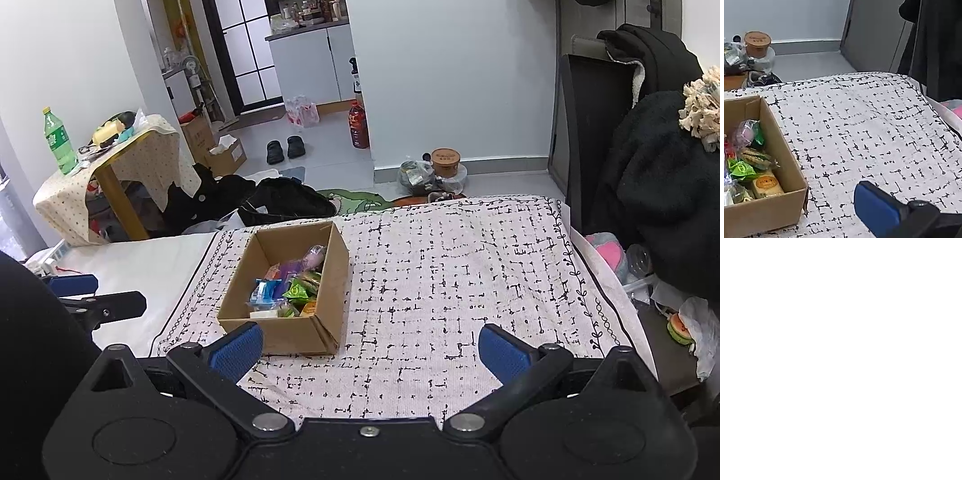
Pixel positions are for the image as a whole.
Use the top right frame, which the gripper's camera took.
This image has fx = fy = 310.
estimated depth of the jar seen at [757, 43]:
57 in
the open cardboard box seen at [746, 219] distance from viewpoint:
14 in
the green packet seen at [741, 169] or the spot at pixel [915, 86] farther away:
the spot at pixel [915, 86]
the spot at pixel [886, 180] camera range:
22 in
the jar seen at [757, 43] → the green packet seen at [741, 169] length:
45 in
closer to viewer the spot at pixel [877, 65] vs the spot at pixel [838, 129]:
the spot at pixel [838, 129]
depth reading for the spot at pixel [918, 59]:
32 in
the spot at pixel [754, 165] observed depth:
18 in
